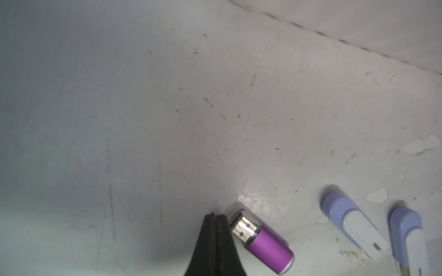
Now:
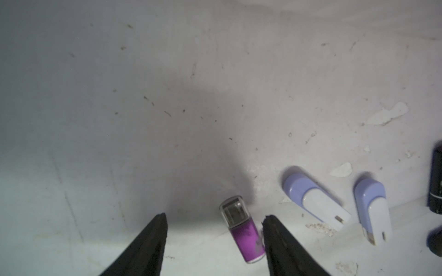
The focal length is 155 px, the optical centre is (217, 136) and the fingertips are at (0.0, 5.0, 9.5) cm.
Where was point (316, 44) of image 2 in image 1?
[361, 72]
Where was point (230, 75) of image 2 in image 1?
[284, 89]
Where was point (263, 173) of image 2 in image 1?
[303, 188]
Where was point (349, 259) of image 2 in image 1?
out of view
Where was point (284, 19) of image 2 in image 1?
[336, 47]
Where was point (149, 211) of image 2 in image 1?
[188, 214]
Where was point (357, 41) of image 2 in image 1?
[396, 74]
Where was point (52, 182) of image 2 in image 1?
[100, 171]
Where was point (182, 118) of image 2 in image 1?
[236, 123]
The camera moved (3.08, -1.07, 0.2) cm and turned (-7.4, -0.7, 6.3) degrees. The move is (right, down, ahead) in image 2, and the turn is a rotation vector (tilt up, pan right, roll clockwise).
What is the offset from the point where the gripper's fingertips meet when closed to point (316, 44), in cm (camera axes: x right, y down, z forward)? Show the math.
Same point in image 1: (361, 72)
Lens distortion: small
With the camera's turn undone = (361, 72) rotated by (7.4, 0.7, -6.3) degrees = (366, 29)
Shift in x = 366 − 316 = 50 px
Pixels from centre = 366 − 217 = 149 px
Depth = (focal length × move right − pixels from centre × move ahead) / shift = (155 × 3.08 − 149 × 0.2) / 50 = (477.4 − 29.8) / 50 = 447.6 / 50 = 9.0 cm
Right of the camera ≈ 5.7 cm
Down from the camera ≈ -5.0 cm
From the fingertips = (right, down, depth) − fingertips = (5.7, -5.0, 9.0) − (0.0, 5.0, 9.5) = (5.7, -10.0, -0.5) cm
Would closing now pinch that exact spot? no
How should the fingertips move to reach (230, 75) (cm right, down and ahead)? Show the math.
Same point in image 1: (284, 89)
Lens distortion: small
With the camera's turn undone = (284, 89) rotated by (7.4, 0.7, -6.3) degrees = (283, 58)
Shift in x = 283 − 230 = 53 px
Pixels from centre = 283 − 217 = 66 px
Depth = (focal length × move right − pixels from centre × move ahead) / shift = (155 × 3.08 − 66 × 0.2) / 53 = (477.4 − 13.2) / 53 = 464.2 / 53 = 8.8 cm
Right of the camera ≈ 0.7 cm
Down from the camera ≈ -3.2 cm
From the fingertips = (right, down, depth) − fingertips = (0.7, -3.2, 8.8) − (0.0, 5.0, 9.5) = (0.7, -8.2, -0.7) cm
Would closing now pinch that exact spot? no
